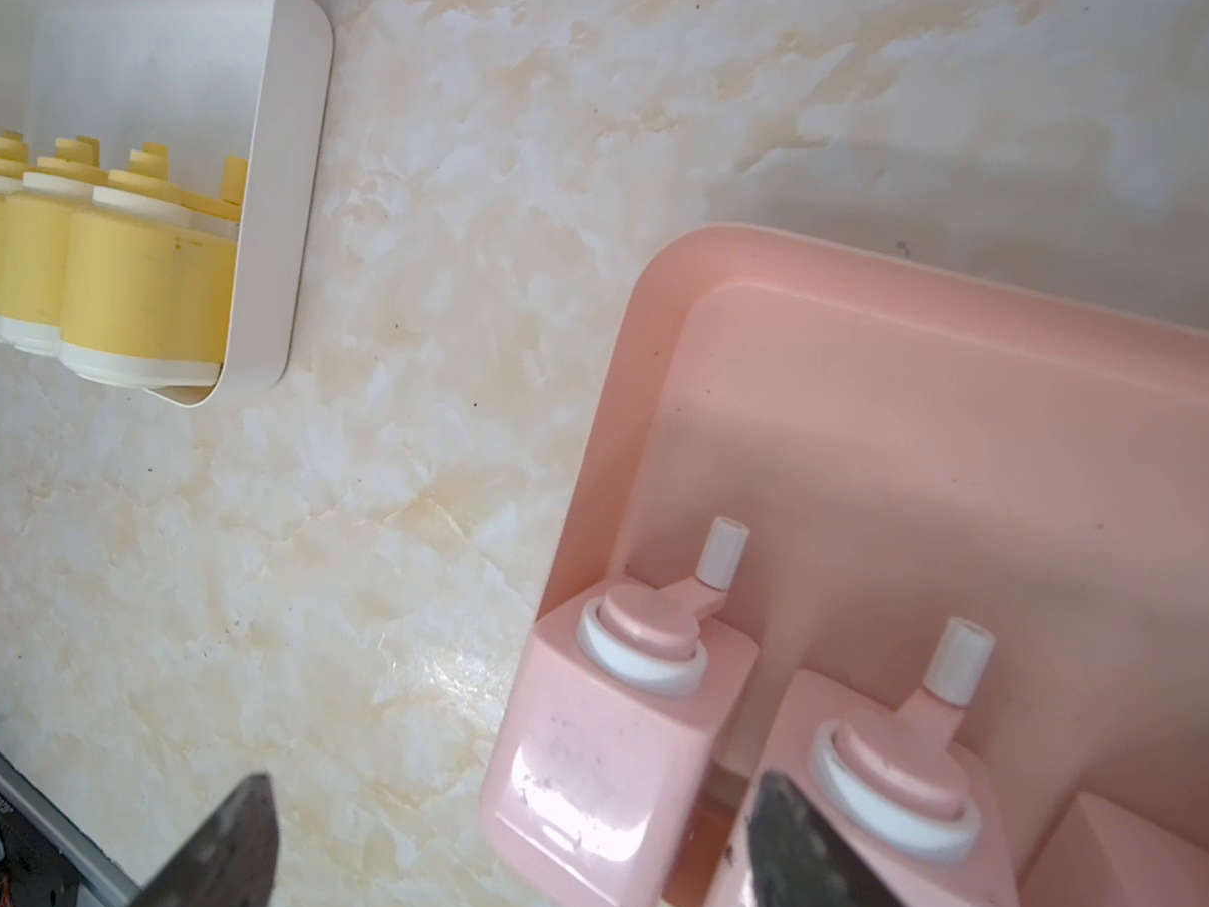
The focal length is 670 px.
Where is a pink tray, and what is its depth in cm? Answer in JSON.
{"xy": [1206, 516], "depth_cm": 17.1}
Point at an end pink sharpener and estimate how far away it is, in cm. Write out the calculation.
Location: (630, 678)
Opposite edges: (519, 667), (715, 745)
Apparent span = sqrt((715 - 519)**2 + (745 - 667)**2) = 211 px
Real span ~ 5.2 cm
Depth = focal length * real span / apparent span = 670 * 5.2 / 211 = 16.5 cm
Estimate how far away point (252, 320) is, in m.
0.29
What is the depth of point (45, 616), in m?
0.44
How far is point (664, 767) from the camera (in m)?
0.16
